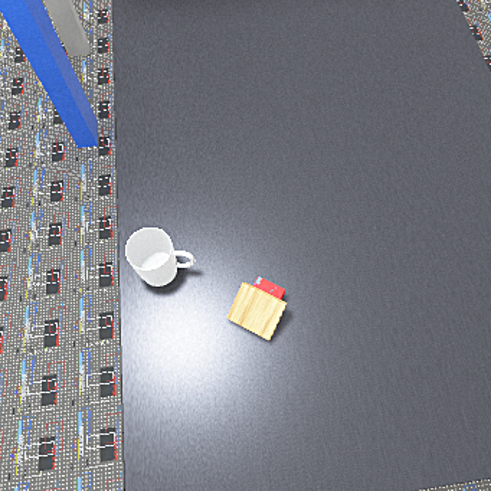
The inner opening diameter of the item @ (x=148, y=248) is 9.2 cm.
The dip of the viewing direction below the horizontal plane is 66 degrees.
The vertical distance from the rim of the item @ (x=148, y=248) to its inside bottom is 11.6 cm.
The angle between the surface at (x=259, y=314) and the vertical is 61 degrees.
